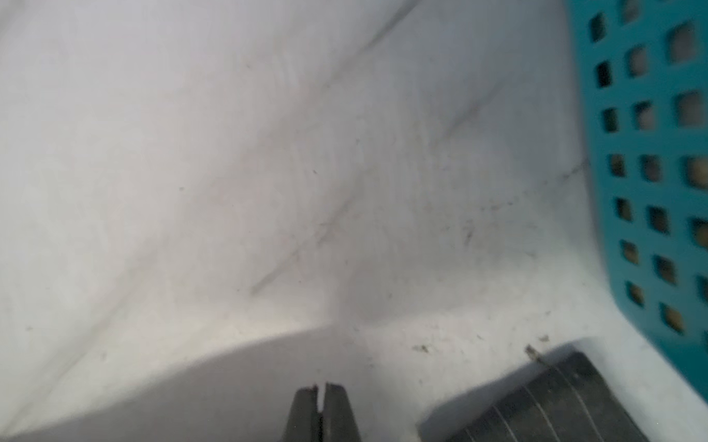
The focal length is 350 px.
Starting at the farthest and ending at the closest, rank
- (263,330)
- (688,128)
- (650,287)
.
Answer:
(263,330) > (650,287) > (688,128)

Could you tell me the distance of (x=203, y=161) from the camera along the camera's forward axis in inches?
4.25

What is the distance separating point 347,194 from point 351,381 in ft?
0.19

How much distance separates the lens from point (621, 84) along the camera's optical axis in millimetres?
88

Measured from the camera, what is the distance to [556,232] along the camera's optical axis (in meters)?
0.12

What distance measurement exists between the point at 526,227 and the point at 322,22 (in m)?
0.09

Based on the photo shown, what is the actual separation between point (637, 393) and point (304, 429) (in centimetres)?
11.3

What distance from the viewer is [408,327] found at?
119mm

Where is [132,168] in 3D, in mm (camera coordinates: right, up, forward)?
(-73, 16, 107)

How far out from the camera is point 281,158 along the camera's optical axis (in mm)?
109

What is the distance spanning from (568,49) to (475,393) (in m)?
0.10

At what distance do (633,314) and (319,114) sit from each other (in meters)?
0.10

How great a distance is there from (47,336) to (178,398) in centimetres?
5.0

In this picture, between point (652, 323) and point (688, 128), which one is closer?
point (688, 128)

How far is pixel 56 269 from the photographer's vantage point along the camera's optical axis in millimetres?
109

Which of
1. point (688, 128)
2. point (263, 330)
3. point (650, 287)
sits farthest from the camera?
point (263, 330)

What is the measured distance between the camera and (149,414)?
11.7 cm

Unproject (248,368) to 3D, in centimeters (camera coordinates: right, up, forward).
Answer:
(-3.7, -4.7, 11.7)

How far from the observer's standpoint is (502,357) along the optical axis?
12.2cm

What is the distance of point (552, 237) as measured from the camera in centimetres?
11.7

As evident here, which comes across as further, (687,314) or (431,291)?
(431,291)

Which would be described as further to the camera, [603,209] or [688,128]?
[603,209]

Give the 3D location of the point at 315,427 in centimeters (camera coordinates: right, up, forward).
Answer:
(-0.9, -4.3, 7.9)
